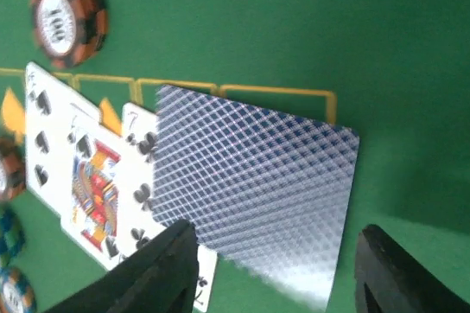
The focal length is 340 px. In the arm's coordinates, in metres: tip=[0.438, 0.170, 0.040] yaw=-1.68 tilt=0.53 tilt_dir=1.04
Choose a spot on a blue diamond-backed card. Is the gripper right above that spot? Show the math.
Blue diamond-backed card: pixel (261, 177)
Spot straight below the gripper: (312, 207)
Gap right in the image ≈ -0.020 m
Gap up in the image ≈ 0.007 m
Image right, in the arm's axes = (cos(yaw), sin(yaw)) = (cos(-1.68), sin(-1.68)) = (-0.109, -0.994)
Image up, in the arm's axes = (-sin(yaw), cos(yaw)) = (0.994, -0.109)
Move = gap right · image right + gap up · image up = -0.020 · (-0.109, -0.994) + 0.007 · (0.994, -0.109) = (0.009, 0.019) m
Goal = tip + move = (0.438, 0.170) + (0.009, 0.019) = (0.447, 0.189) m
Distance to move = √(0.009² + 0.019²) = 0.021 m
Lined up (within 0.02 m)? 0.021 ≥ 0.02, so no
